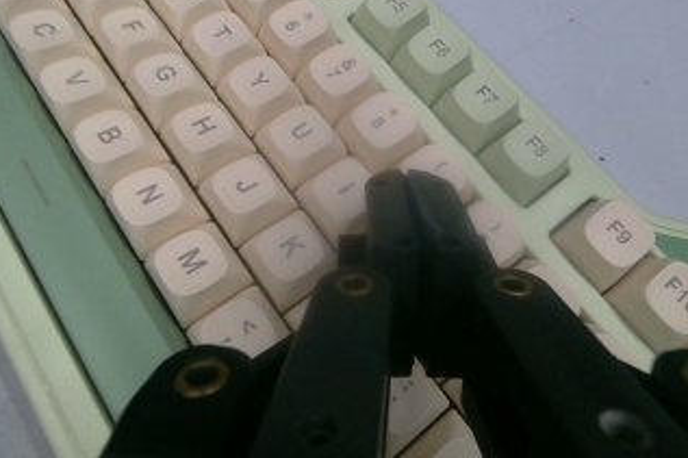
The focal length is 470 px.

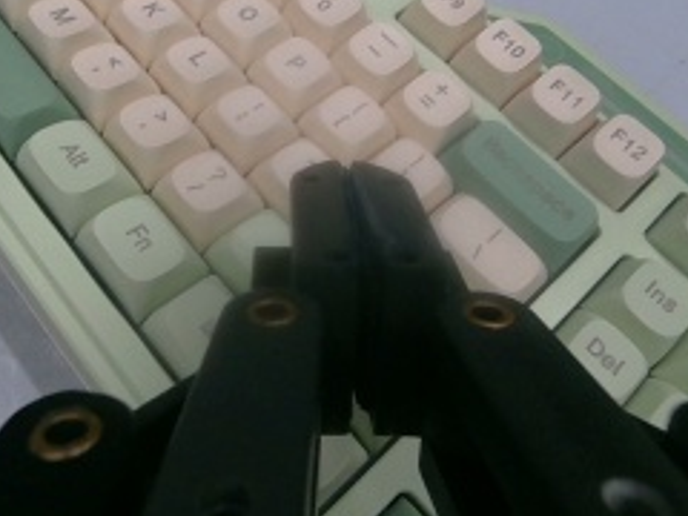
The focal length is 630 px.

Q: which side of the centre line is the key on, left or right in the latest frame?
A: left
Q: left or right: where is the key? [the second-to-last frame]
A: left
